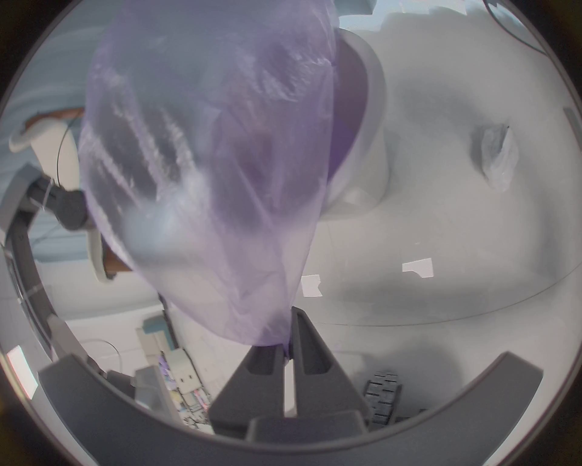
Checking: how far is the spot at 375,210 from my camera right now in mm? Leave out the unit.
280
Checking: how far is the spot at 334,268 from my camera right now in mm? Leave out the unit.
337
Checking: how far is the spot at 412,249 from my camera right now in mm? Leave out the unit.
235
Checking: how far is the spot at 366,358 from my camera right now in mm? Leave out the unit.
285
Checking: how far is the spot at 393,298 from my camera right now in mm? Leave out the unit.
255
Checking: how far is the spot at 367,259 from my camera right now in mm? Leave out the unit.
290
The spot at 322,282: less than 480 mm from camera? (yes/no)
Yes.
Next, the distance between the spot at 367,259 and the spot at 412,249. In mm, please. Leave out the unit.
87
